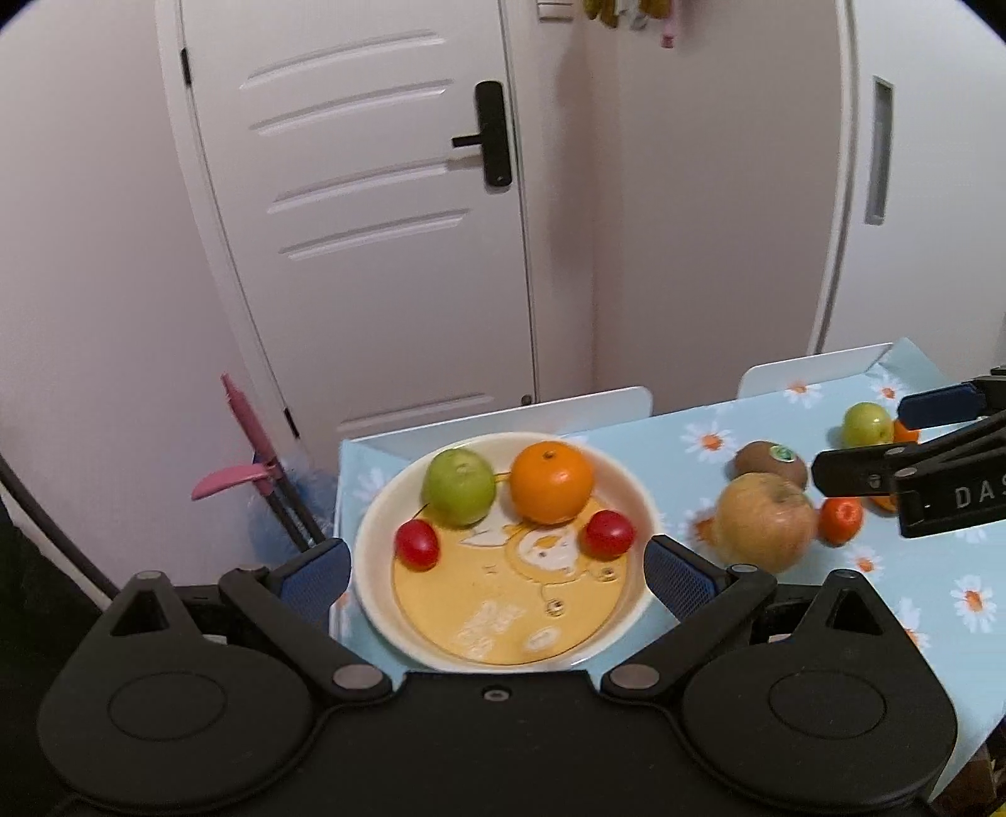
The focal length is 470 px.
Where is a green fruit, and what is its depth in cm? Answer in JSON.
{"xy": [459, 486], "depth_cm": 31.8}
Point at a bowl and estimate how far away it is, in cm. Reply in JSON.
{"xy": [616, 486], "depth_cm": 33.4}
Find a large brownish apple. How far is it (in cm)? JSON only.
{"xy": [762, 523], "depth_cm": 25.2}
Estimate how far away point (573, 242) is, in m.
1.188
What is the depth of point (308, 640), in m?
0.069
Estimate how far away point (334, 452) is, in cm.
147.0
